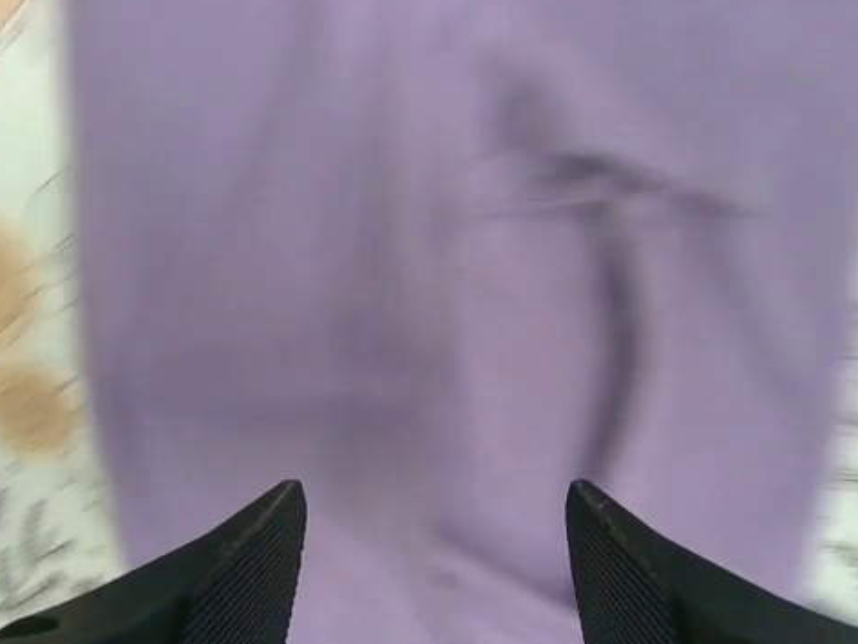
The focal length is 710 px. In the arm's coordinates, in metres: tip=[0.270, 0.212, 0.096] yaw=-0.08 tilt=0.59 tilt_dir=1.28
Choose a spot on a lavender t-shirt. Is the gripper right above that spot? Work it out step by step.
Lavender t-shirt: at (453, 237)
Where the gripper would land: (401, 389)
Error right in the image ≈ 0.017 m
Error up in the image ≈ 0.048 m
Image right, in the arm's axes = (cos(yaw), sin(yaw)) = (cos(-0.08), sin(-0.08)) = (0.997, -0.080)
Image up, in the arm's axes = (-sin(yaw), cos(yaw)) = (0.080, 0.997)
Move = error right * image right + error up * image up = 0.017 * (0.997, -0.080) + 0.048 * (0.080, 0.997) = (0.021, 0.046) m
New position = tip + move = (0.270, 0.212) + (0.021, 0.046) = (0.291, 0.258) m
Distance to move = sqrt(0.021^2 + 0.046^2) = 0.051 m
Lined up (within 0.02 m)? 0.051 >= 0.02, so no
